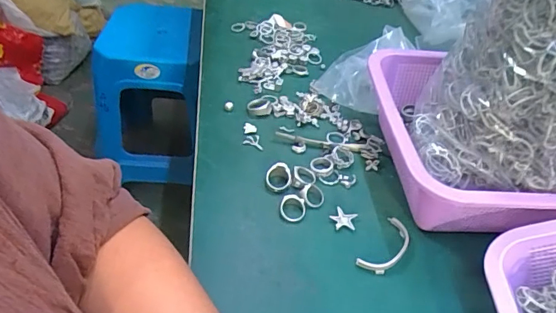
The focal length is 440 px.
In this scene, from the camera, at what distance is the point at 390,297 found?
0.34 meters

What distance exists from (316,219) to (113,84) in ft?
2.65

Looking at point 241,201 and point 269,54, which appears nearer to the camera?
point 241,201

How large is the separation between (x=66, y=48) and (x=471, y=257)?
1597mm

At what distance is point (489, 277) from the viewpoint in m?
0.32

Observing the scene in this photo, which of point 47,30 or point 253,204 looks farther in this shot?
point 47,30

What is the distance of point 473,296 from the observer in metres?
0.35

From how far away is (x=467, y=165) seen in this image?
0.37 m

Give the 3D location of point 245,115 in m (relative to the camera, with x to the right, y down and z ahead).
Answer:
(-0.036, -0.045, 0.489)

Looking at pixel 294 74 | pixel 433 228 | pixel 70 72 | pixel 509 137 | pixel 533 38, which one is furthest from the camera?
pixel 70 72

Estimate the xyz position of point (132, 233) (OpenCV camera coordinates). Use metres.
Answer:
(-0.101, 0.053, 0.305)

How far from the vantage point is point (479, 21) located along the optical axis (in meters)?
0.38

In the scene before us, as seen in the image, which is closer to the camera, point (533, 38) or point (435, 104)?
point (533, 38)

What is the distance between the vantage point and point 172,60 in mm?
1029

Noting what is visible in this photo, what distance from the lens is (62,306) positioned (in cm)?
21.8

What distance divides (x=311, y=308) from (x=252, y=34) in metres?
0.41

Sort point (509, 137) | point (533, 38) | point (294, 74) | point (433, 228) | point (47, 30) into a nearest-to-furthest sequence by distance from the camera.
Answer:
point (533, 38)
point (509, 137)
point (433, 228)
point (294, 74)
point (47, 30)

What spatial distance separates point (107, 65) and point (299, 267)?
33.19 inches

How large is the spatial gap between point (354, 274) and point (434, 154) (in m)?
0.12

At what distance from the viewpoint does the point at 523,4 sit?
1.003ft

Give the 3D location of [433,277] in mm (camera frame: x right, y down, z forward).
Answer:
(129, 100, 366)

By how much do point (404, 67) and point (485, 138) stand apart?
0.510ft

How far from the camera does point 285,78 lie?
1.799 ft
